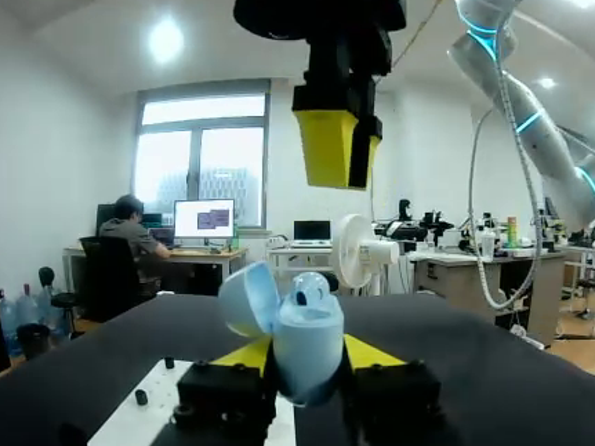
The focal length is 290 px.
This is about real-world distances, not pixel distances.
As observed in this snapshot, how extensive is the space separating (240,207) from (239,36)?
1621 millimetres

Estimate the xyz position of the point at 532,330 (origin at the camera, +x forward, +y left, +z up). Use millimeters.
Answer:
(1291, -1475, -676)

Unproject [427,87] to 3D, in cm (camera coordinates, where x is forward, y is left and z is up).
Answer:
(267.4, -138.9, 147.3)

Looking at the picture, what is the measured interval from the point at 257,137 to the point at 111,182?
1675mm

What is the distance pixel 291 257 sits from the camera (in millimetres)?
2255

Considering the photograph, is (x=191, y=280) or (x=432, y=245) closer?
(x=432, y=245)

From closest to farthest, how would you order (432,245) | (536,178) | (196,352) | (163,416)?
(163,416)
(196,352)
(432,245)
(536,178)

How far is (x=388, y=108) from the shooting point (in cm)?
275.4

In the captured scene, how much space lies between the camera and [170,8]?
1560 mm

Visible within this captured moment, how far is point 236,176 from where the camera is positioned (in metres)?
2.863

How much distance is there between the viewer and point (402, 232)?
161.0 cm

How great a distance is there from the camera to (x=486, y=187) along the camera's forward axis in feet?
8.629

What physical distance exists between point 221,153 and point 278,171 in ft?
2.125

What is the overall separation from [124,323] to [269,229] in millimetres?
2345

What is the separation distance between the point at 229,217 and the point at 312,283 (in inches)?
90.96

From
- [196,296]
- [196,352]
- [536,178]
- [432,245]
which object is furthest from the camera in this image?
[536,178]

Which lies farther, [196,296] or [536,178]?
[536,178]

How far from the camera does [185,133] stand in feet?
9.529

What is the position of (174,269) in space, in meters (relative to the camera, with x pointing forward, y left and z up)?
(2.030, 0.925, -0.349)

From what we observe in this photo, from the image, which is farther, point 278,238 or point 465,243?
point 278,238

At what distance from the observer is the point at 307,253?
84.40 inches

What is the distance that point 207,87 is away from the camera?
2.824 meters

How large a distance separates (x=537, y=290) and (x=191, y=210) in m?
2.657
